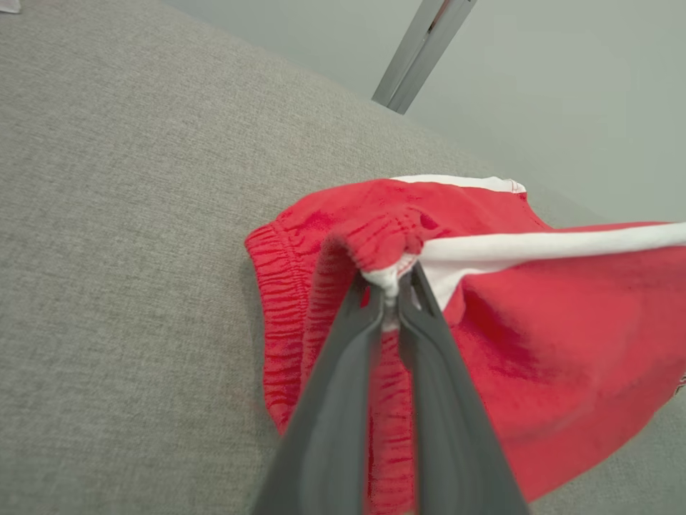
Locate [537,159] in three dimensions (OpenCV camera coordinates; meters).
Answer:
(0.440, -0.222, 0.740)

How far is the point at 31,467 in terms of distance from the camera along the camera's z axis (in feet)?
0.37

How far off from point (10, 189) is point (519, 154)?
81.3cm

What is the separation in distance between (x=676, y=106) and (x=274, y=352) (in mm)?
930

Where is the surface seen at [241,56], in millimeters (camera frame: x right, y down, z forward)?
(-87, -174, 304)

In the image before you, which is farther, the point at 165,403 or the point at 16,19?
the point at 16,19

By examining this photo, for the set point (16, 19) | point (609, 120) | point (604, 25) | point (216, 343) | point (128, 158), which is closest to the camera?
point (216, 343)

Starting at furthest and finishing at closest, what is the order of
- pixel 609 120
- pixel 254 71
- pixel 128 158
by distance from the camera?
1. pixel 609 120
2. pixel 254 71
3. pixel 128 158

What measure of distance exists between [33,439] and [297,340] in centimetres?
8.9

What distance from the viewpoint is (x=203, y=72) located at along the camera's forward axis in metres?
0.26

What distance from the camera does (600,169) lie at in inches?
29.60

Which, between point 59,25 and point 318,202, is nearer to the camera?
point 318,202

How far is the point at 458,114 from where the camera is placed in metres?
0.68

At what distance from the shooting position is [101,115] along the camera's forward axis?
0.20m

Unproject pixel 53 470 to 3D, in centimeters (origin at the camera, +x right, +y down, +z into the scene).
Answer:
(-9.0, 6.6, 11.5)

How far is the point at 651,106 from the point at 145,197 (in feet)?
2.97

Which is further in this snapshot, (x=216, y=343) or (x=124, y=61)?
(x=124, y=61)

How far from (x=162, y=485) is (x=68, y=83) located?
0.21 m

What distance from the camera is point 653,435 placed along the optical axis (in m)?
0.23

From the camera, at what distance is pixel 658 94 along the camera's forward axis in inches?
24.11

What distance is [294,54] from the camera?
606 millimetres

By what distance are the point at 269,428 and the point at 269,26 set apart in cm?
63.1

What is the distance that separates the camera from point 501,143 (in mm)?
717
